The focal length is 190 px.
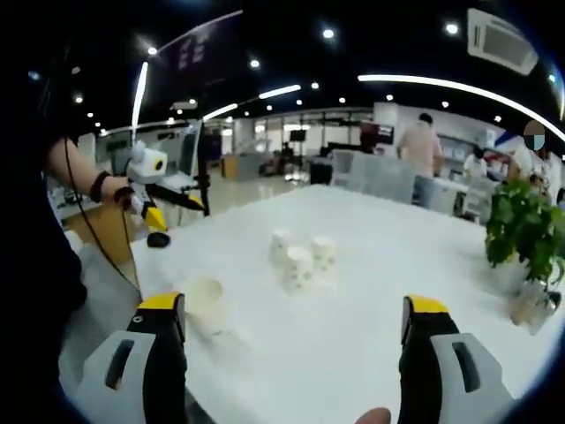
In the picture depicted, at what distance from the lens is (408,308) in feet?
0.27

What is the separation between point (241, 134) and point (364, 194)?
17.175 ft

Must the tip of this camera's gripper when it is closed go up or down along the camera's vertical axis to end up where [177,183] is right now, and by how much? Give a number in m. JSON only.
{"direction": "up", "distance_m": 0.187}

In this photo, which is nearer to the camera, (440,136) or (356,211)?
(356,211)

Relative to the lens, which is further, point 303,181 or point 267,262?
point 303,181

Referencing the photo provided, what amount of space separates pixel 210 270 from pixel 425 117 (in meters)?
2.63

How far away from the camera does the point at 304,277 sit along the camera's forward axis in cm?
34.3

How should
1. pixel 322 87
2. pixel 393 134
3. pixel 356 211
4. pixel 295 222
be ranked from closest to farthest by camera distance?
pixel 295 222, pixel 356 211, pixel 393 134, pixel 322 87

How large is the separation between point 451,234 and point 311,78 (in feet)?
14.89

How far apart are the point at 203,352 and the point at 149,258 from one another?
360 mm

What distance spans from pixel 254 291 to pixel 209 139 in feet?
19.71

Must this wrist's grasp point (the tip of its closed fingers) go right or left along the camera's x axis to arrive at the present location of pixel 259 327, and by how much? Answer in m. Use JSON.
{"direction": "left", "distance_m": 0.065}

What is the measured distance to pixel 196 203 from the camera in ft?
1.21

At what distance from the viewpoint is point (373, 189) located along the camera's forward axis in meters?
1.10

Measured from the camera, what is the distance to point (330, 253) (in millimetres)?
386

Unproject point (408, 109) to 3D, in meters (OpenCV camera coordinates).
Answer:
(3.074, -2.799, 3.685)

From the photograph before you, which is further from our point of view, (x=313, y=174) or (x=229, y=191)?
(x=313, y=174)

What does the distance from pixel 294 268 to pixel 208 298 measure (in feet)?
0.55

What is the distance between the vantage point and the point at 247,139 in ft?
17.71

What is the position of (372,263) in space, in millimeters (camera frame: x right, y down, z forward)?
(206, 125, 443)

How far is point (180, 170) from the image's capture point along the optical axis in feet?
2.64

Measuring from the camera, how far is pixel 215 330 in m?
0.21

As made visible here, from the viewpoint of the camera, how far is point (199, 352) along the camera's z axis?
20.3 cm

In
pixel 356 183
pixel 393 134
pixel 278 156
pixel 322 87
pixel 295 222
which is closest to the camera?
pixel 295 222

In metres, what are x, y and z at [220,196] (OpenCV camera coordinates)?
(-1.604, -0.421, 3.950)

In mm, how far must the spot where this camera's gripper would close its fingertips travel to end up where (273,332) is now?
195

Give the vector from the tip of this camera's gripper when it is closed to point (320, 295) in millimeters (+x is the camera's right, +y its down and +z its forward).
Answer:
(46, 104, 220)
